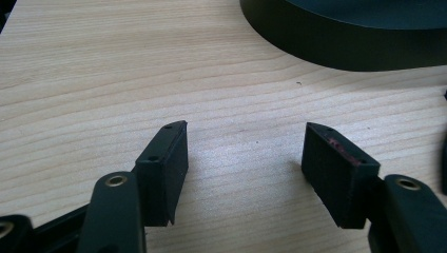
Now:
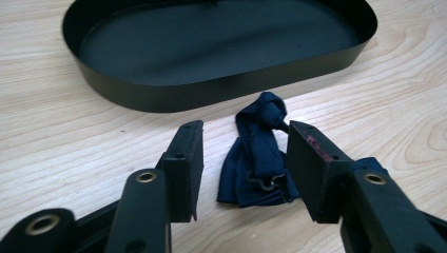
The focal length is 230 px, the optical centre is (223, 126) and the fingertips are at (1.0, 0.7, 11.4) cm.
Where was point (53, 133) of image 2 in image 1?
[222, 73]
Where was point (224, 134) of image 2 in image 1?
[431, 107]
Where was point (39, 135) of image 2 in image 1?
[209, 72]
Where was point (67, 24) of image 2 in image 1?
out of view
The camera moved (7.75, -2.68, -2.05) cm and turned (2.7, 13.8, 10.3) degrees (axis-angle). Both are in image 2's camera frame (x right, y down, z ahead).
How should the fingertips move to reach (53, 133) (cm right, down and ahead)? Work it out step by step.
In image 1: (222, 73)
Lens distortion: small
Corrected for the turn = (222, 73) rotated by (-2.7, -13.8, -10.3) degrees = (157, 89)
Disparity in x = 157 - 53 = 104 px
Pixels from centre = 157 - 223 = -66 px
Depth = (focal length * move right - pixels from centre * move ahead) / disparity = (230 * 7.75 - (-66) * (-2.05)) / 104 = (1782.5 - 135.3) / 104 = 1647.2 / 104 = 15.8 cm
Right of the camera ~ -11.9 cm
Down from the camera ~ 0.5 cm
From the fingertips = (right, down, depth) - fingertips = (-11.9, 0.5, 15.8) - (1.0, 0.7, 11.4) = (-12.9, -0.2, 4.4) cm
Is that point where the fingertips would close? no
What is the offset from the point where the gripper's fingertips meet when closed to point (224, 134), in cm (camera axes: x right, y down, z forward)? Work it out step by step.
In image 1: (431, 107)
Lens distortion: small
Corrected for the turn = (431, 107) rotated by (-2.7, -13.8, -10.3) degrees = (342, 93)
Disparity in x = 342 - 224 = 118 px
Pixels from centre = 342 - 223 = 119 px
Depth = (focal length * move right - pixels from centre * move ahead) / disparity = (230 * 7.75 - 119 * (-2.05)) / 118 = (1782.5 - (-243.95)) / 118 = 2026.45 / 118 = 17.2 cm
Right of the camera = (x - centre x) * depth / focal length = (224 - 223) * 17.2 / 230 = 0.1 cm
Down from the camera = (y - centre y) * depth / focal length = (134 - 126) * 17.2 / 230 = 0.6 cm
From the fingertips = (right, down, depth) - fingertips = (0.1, 0.6, 17.2) - (1.0, 0.7, 11.4) = (-0.9, -0.1, 5.8) cm
Is that point where the fingertips would close? no
